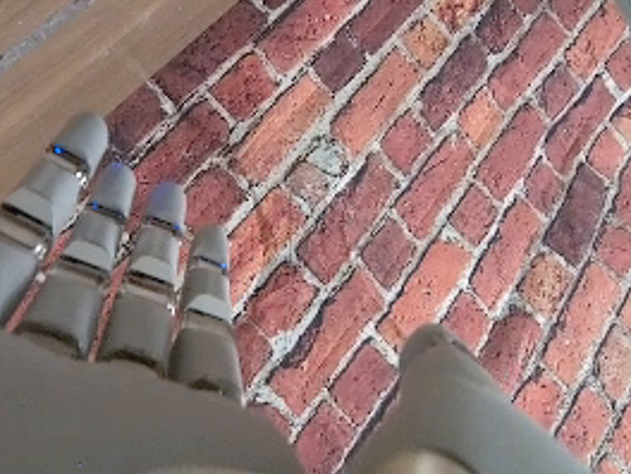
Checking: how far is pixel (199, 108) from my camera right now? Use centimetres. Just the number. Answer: 64.2
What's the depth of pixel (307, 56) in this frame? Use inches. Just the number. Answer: 28.9
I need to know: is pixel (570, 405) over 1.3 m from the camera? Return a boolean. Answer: false
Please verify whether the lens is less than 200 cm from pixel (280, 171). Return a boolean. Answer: true
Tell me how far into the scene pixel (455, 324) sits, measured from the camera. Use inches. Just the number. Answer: 29.6
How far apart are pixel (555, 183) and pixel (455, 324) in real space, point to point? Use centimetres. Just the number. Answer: 30.2
